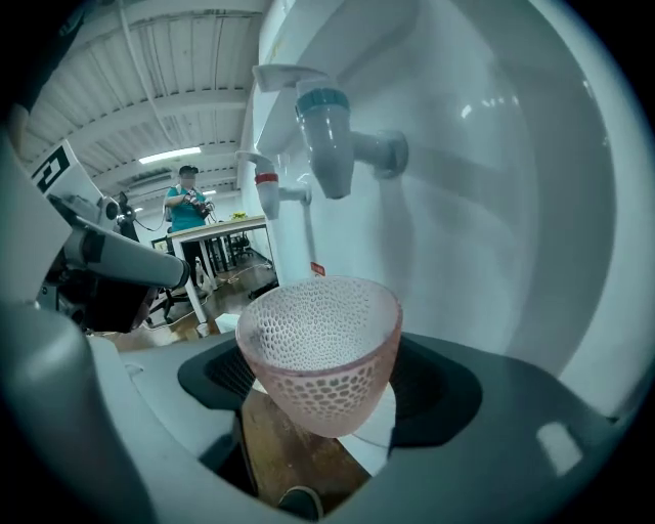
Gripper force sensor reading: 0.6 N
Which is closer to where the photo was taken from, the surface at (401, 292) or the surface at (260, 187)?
the surface at (401, 292)
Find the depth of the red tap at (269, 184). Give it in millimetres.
145 mm
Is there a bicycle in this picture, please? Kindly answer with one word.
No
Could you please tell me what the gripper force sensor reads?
The gripper force sensor reads 0.6 N.
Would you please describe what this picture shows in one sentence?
A pinkish, translucent cup with a honeycomb-like pattern sits below the taps of a white dispenser, while a person stands near a table in the background.
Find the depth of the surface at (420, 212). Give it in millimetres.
80 mm
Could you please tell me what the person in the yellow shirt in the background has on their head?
The shirt is teal; a dark cap.
